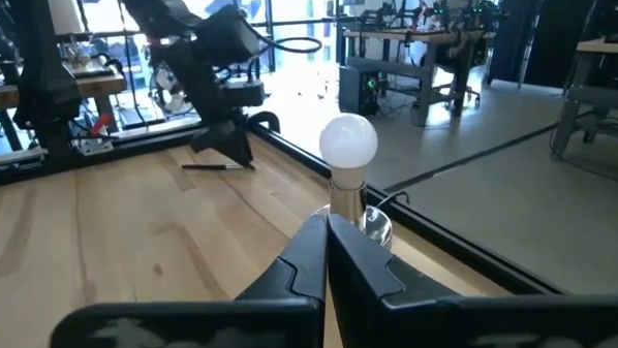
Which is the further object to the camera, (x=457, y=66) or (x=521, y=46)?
(x=521, y=46)

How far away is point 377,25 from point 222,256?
147.74 inches

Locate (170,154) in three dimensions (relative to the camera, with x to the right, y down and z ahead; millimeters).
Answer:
(-276, -39, 657)

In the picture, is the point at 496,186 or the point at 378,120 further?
the point at 378,120

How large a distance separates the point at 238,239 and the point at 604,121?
10.149 ft

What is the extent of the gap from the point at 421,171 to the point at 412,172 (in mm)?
65

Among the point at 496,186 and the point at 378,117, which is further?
the point at 378,117

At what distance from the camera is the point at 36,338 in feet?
0.926

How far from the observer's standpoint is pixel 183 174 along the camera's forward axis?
1.875 feet

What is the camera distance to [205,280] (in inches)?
13.55

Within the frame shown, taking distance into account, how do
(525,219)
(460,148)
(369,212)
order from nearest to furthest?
(369,212) → (525,219) → (460,148)

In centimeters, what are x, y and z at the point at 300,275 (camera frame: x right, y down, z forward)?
(-0.2, 2.0, 6.6)

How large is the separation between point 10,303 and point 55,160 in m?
0.345

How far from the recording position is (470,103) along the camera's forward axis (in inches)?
155.12

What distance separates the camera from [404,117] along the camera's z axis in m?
3.588

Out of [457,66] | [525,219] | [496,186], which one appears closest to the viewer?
[525,219]

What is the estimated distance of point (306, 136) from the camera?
118.15 inches

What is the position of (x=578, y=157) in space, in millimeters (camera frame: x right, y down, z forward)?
(2021, -124, 2564)

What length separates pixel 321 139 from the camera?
34.0 cm

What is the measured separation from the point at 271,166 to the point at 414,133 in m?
2.781

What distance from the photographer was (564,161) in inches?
99.96

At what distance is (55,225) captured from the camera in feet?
1.436

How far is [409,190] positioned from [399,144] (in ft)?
2.611
